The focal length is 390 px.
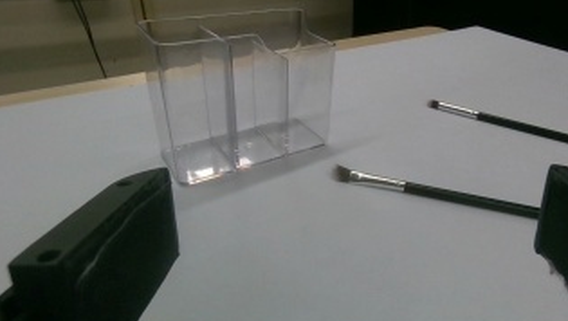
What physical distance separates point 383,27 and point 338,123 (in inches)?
52.14

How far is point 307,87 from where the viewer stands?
0.954ft

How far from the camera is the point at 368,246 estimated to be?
0.766 feet

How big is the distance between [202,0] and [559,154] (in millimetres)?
1454

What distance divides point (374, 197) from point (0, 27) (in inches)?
54.21

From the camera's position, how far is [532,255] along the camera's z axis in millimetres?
223

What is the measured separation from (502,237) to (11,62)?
4.838 ft

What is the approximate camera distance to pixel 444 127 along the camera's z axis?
36.1 centimetres

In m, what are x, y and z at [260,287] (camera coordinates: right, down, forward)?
(-0.012, 0.067, 0.209)

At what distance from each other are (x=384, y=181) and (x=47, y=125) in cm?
29.6

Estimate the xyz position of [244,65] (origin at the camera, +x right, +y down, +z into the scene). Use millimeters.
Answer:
(-25, -62, 257)

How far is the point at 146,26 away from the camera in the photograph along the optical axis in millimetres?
264

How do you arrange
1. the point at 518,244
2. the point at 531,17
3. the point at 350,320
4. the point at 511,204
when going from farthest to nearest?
the point at 531,17 > the point at 511,204 > the point at 518,244 > the point at 350,320

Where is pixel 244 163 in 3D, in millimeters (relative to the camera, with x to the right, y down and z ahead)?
(-29, 2, 297)

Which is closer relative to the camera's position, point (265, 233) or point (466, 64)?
point (265, 233)

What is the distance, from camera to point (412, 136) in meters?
0.347

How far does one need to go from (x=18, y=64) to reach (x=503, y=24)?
1520 mm

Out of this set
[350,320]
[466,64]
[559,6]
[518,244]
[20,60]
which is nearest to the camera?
[350,320]

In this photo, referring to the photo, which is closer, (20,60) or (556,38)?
(556,38)

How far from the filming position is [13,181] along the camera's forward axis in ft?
0.959

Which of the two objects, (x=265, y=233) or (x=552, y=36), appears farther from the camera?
(x=552, y=36)

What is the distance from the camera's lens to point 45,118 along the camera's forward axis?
37.3cm

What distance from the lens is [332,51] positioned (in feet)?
0.937
